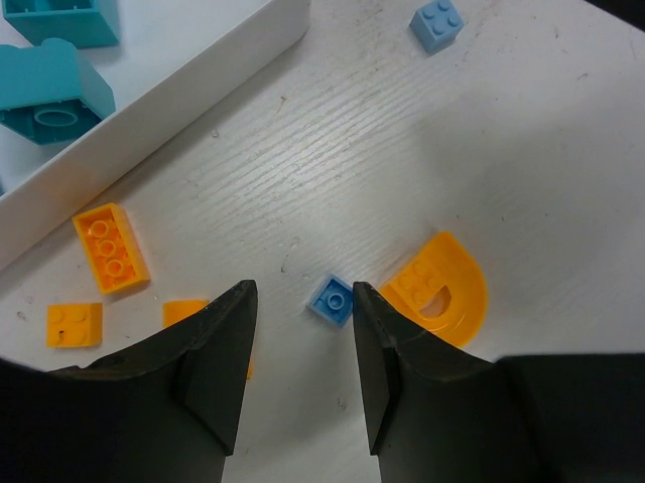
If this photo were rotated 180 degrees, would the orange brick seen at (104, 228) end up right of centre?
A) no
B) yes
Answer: B
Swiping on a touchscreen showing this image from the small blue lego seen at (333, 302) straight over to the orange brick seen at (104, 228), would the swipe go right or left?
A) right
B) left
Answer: B
